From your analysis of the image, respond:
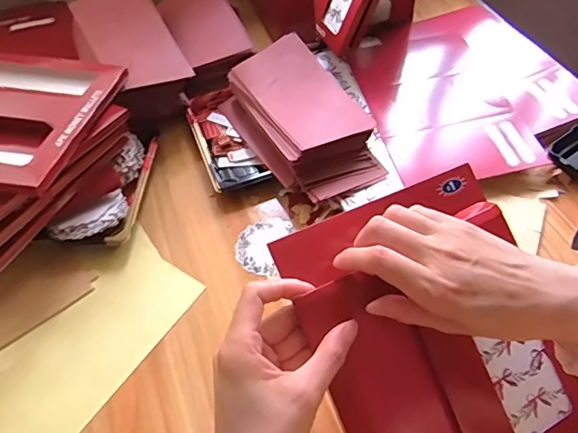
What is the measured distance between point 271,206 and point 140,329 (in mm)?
184

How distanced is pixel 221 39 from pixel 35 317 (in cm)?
41.5

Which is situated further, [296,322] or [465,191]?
[465,191]

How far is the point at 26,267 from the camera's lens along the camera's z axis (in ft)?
1.612

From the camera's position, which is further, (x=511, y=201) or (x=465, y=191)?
(x=511, y=201)

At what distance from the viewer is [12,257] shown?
0.467m

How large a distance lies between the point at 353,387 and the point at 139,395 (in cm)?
20.0

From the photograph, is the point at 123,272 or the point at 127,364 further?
the point at 123,272

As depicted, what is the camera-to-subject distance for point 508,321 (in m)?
0.300

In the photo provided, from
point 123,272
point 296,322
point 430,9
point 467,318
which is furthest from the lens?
point 430,9

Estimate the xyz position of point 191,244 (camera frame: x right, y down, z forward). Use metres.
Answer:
(-0.103, 0.029, 0.510)

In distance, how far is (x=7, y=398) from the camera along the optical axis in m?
0.427

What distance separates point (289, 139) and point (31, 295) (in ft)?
0.973

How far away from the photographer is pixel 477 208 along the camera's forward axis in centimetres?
38.8

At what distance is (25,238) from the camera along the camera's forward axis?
47.5 cm

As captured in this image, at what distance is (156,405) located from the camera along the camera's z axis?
1.359ft

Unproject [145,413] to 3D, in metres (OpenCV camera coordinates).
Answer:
(-0.121, 0.166, 0.411)

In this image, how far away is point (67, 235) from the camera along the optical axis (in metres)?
0.493

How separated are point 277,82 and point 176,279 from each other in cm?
24.9

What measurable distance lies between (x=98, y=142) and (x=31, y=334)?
7.65 inches

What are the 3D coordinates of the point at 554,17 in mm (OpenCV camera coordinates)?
(737, -554, 1260)

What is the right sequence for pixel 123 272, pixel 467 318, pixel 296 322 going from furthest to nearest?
pixel 123 272 > pixel 296 322 > pixel 467 318

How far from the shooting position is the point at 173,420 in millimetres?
405
